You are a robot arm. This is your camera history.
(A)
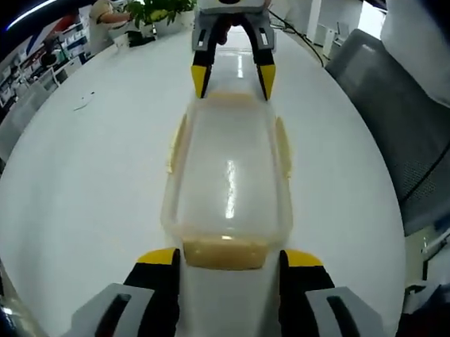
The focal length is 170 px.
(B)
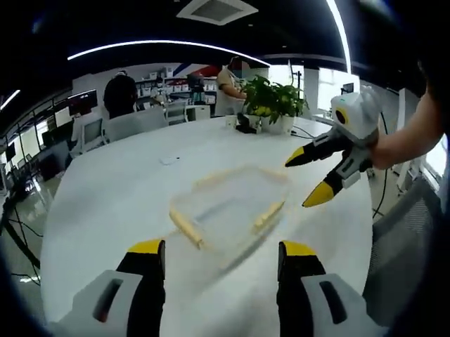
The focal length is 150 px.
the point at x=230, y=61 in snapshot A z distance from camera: 316 mm
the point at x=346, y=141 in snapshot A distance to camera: 188 mm
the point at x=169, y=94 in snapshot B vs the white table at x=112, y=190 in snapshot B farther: The point at x=169, y=94 in snapshot B
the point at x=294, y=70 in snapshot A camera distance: 300 mm
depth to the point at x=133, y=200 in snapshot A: 149 mm
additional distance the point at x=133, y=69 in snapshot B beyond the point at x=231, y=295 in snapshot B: 3440 mm
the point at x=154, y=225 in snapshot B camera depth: 238 mm
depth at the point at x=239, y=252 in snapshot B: 196 mm
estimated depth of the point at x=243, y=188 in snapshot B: 326 mm
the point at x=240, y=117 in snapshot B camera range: 909 mm
